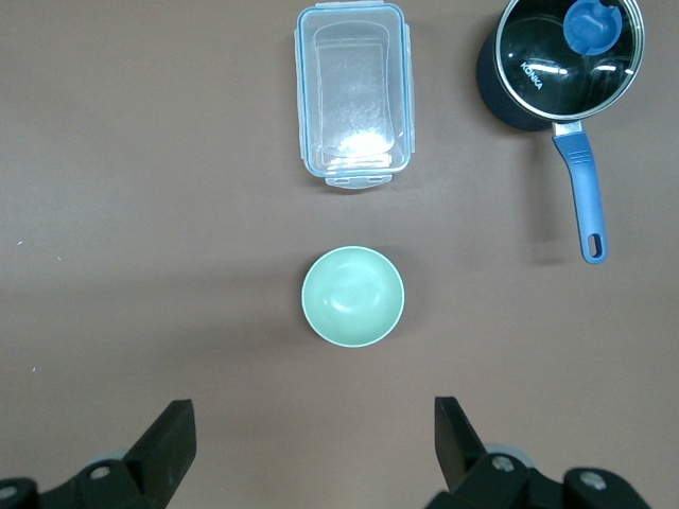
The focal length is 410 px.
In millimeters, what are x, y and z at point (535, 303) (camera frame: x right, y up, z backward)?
(275, -68, -582)

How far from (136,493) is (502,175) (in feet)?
1.866

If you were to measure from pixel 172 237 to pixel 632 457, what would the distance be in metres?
0.742

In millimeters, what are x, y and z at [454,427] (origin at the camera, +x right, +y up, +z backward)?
(34, -52, -123)

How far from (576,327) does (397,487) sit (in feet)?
1.153

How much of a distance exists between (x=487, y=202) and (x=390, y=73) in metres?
0.216

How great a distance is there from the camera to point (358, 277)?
22.78 inches

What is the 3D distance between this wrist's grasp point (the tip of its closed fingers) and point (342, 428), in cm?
47.7

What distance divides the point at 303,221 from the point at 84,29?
393 mm

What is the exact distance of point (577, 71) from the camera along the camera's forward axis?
1.618ft

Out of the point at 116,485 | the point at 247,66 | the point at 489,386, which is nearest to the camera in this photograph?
the point at 116,485

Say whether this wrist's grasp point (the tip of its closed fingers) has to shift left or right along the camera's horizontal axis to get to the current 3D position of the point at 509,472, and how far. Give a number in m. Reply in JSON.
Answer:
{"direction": "right", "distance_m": 0.052}

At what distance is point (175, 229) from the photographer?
0.576 metres

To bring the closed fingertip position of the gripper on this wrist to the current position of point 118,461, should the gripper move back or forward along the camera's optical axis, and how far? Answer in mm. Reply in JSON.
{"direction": "back", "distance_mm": 55}

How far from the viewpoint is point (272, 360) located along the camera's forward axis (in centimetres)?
59.3

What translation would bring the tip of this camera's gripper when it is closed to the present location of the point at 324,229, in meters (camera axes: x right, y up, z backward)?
(-0.014, 0.097, -0.412)

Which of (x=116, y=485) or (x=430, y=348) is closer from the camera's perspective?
(x=116, y=485)

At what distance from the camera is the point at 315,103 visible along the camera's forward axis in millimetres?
530

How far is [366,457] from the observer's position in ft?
1.977

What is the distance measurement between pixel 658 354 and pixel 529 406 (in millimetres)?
198

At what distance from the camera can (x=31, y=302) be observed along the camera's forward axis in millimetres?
585

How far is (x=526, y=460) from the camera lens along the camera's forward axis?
23.66 inches

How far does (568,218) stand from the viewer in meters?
0.570

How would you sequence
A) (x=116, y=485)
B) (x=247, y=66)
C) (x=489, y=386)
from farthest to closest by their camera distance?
(x=489, y=386) → (x=247, y=66) → (x=116, y=485)

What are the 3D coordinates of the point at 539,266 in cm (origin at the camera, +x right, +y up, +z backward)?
(27.9, -1.5, -57.7)

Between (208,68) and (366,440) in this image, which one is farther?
(366,440)

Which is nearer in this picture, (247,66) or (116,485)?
(116,485)
